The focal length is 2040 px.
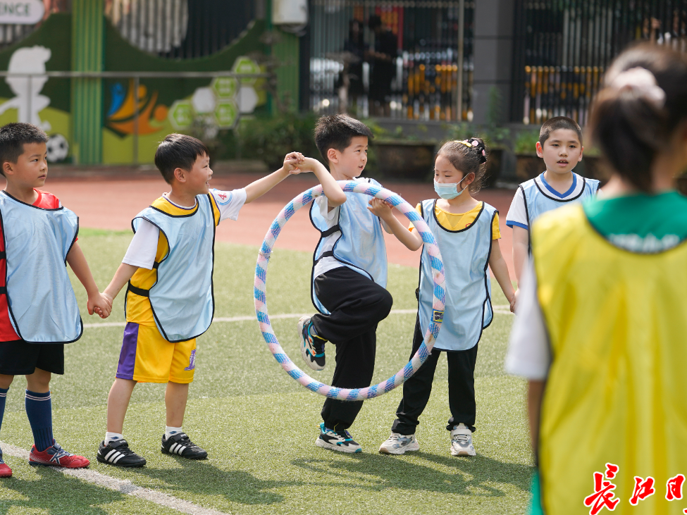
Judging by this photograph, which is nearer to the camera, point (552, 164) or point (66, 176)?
point (552, 164)

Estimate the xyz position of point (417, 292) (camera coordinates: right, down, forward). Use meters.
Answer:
(0.38, 0.18, 10.44)

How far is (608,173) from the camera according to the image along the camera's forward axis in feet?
13.9

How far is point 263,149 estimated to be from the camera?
43445mm

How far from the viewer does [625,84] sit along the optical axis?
406 cm

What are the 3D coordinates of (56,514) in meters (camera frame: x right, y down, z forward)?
(-1.14, 1.02, 8.08)

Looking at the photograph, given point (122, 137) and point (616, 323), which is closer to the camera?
point (616, 323)

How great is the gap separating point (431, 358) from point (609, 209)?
20.0 feet

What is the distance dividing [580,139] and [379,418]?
2055mm

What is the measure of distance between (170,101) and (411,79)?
18.0ft

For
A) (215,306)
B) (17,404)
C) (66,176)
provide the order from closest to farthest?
(17,404)
(215,306)
(66,176)

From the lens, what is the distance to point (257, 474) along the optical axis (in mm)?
9202

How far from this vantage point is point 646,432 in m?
4.10

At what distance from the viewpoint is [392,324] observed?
16101 mm

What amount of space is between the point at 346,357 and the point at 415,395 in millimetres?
395

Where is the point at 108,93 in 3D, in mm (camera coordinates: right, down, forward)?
(-4969, -3477, 43122)

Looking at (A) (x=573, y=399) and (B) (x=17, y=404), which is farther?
(B) (x=17, y=404)

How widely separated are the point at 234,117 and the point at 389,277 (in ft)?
86.5

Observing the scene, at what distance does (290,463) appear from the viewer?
957cm

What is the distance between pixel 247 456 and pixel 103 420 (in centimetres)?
135

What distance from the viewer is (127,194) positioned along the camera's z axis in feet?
115

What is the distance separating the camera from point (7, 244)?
8.96m

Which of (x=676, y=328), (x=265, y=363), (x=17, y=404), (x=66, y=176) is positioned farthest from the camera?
(x=66, y=176)
